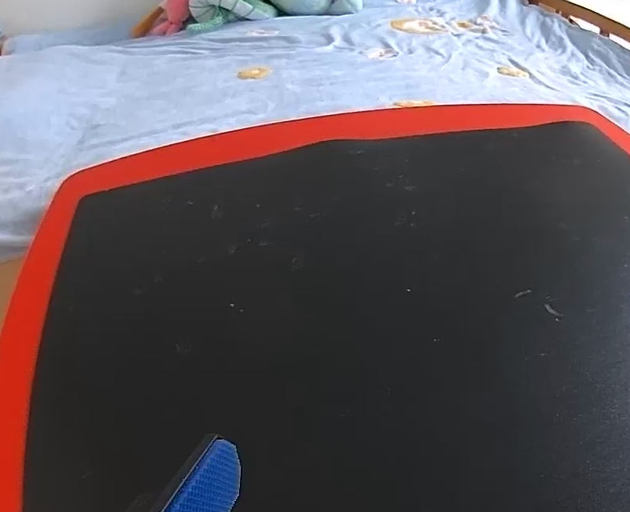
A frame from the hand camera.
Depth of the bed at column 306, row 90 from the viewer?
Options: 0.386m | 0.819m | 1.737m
0.819m
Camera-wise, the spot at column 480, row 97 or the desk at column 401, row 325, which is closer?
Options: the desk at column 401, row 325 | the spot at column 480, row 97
the desk at column 401, row 325
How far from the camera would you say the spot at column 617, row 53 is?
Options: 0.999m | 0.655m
0.999m
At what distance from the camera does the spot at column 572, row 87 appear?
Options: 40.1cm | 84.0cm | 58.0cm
84.0cm
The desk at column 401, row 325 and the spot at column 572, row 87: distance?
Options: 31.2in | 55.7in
31.2in
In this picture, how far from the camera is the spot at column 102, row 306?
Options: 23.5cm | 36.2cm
36.2cm
